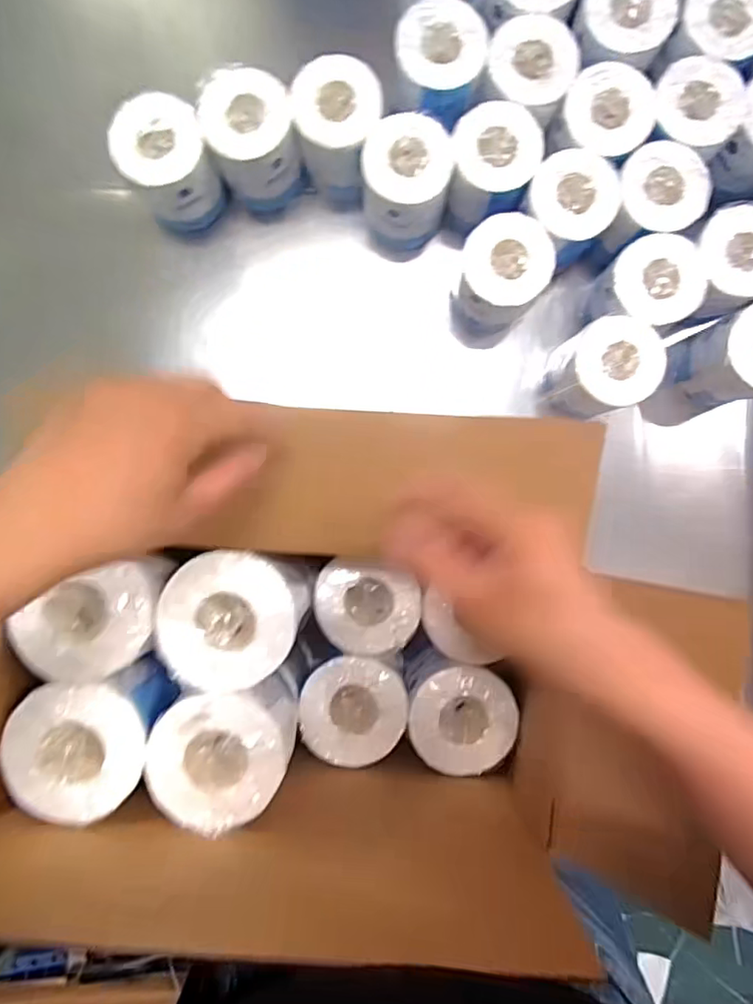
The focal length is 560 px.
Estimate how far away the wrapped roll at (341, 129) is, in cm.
66.2
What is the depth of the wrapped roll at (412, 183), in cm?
66.5
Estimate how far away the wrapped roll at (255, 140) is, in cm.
65.4
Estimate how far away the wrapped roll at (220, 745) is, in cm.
43.7
